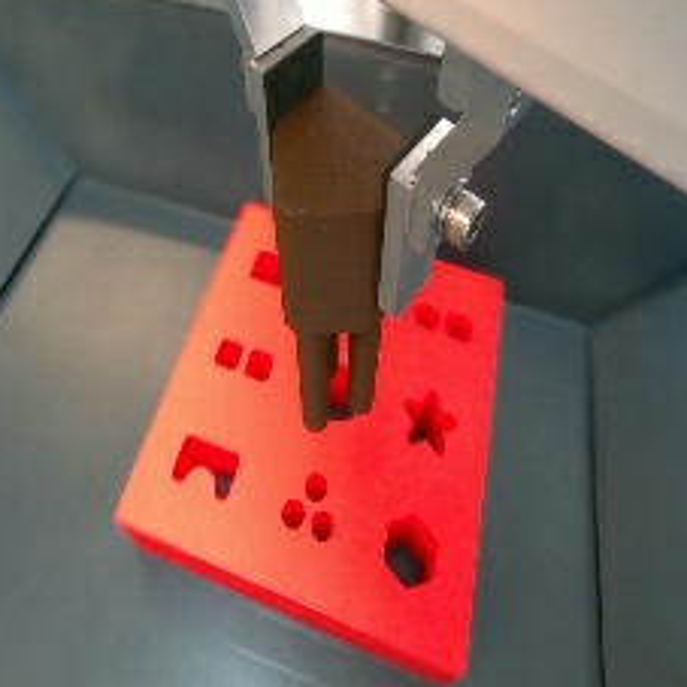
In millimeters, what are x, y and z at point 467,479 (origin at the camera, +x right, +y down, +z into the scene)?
(83, 69, 325)

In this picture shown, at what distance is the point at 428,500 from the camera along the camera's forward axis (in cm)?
31.7

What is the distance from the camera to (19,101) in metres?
0.45

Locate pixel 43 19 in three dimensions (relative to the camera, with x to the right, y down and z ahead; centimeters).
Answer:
(-26.5, -21.5, 39.5)

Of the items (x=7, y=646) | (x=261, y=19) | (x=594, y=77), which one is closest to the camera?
(x=594, y=77)

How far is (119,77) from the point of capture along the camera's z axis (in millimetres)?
413

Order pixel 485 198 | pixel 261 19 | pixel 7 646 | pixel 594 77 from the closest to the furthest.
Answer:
pixel 594 77 → pixel 261 19 → pixel 7 646 → pixel 485 198

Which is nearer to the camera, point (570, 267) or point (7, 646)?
point (7, 646)

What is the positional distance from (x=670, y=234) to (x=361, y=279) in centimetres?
35.2

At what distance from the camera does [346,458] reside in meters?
0.33

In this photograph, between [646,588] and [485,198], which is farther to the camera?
[485,198]

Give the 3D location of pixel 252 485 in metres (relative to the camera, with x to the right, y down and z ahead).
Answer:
(-0.061, 0.071, 0.314)

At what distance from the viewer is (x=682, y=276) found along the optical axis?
39.2 centimetres

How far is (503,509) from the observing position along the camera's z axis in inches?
14.57

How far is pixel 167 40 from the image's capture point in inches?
15.31

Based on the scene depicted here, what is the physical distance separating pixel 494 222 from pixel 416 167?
1.068 ft

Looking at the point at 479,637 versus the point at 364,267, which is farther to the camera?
the point at 479,637

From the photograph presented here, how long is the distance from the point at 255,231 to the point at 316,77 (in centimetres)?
27.6

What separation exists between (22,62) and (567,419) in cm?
55.0

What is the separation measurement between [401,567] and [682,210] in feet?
0.96

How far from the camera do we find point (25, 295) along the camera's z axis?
1.389 feet

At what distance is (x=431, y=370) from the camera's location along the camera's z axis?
1.177ft

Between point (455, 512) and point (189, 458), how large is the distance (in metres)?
0.19
